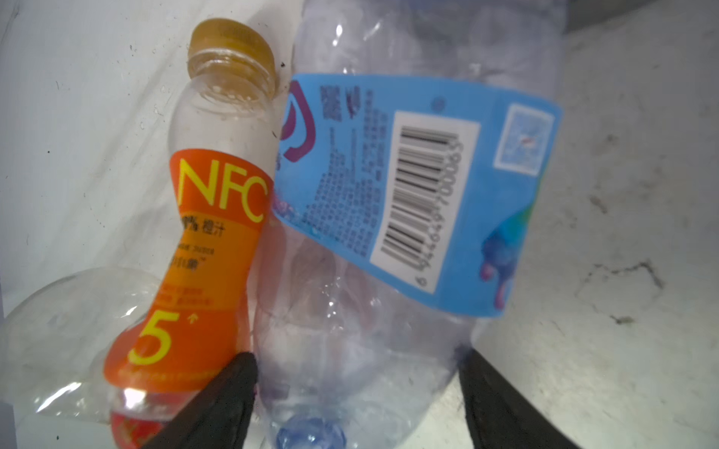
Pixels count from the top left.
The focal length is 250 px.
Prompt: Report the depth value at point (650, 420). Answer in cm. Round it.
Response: 9 cm.

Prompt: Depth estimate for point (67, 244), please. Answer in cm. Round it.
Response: 23 cm.

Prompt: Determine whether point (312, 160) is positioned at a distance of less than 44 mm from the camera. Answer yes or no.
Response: No.

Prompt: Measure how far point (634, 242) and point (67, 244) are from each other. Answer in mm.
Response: 395 mm.

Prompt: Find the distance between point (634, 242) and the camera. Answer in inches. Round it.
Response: 4 in.

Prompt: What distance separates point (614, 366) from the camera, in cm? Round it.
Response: 10 cm.

